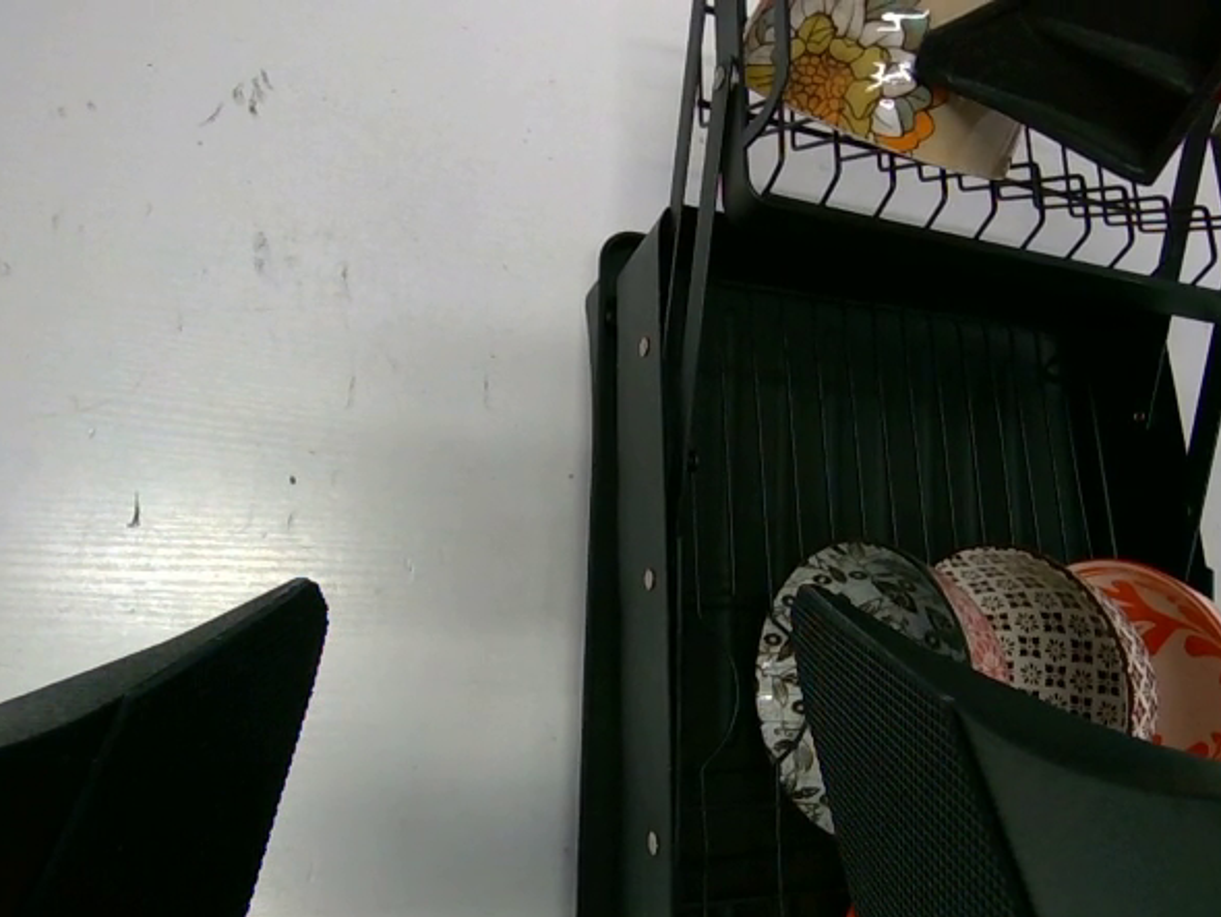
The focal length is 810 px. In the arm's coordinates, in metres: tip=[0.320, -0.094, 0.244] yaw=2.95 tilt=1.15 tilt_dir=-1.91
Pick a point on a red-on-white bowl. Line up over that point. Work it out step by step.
Red-on-white bowl: at (1199, 653)
Spot straight below the gripper: (413, 659)
Offset right in the picture ≈ 0.336 m
Offset up in the picture ≈ 0.007 m
Picture right, in the arm's axes = (cos(yaw), sin(yaw)) = (cos(2.95), sin(2.95)) = (-0.982, 0.190)
Picture up, in the arm's axes = (-sin(yaw), cos(yaw)) = (-0.190, -0.982)
Move = offset right · picture right + offset up · picture up = 0.336 · (-0.982, 0.190) + 0.007 · (-0.190, -0.982) = (-0.331, 0.057) m
Target = tip + move = (0.320, -0.094) + (-0.331, 0.057) = (-0.011, -0.037) m
Distance to move = √((-0.331)² + 0.057²) = 0.336 m
Lined up already (within 0.02 m)? 0.336 ≥ 0.02, so no
